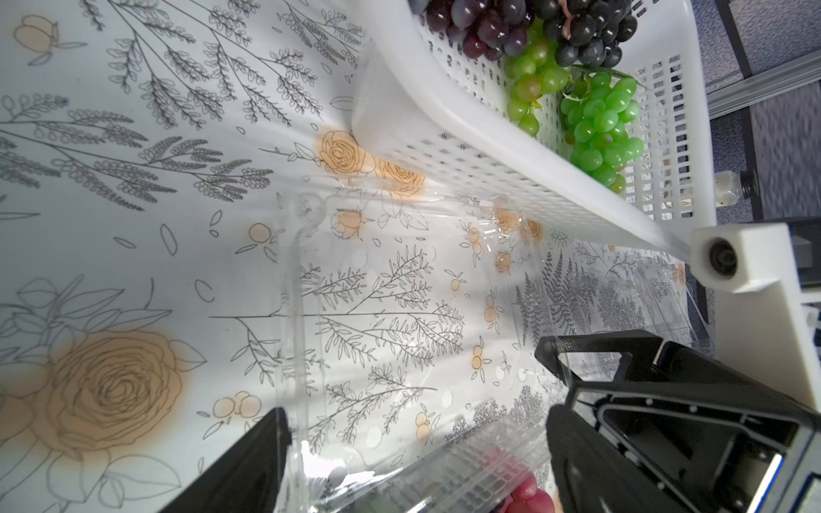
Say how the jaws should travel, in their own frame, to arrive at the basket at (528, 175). right 4.2 centimeters; up 6.4 centimeters; forward 4.5 centimeters
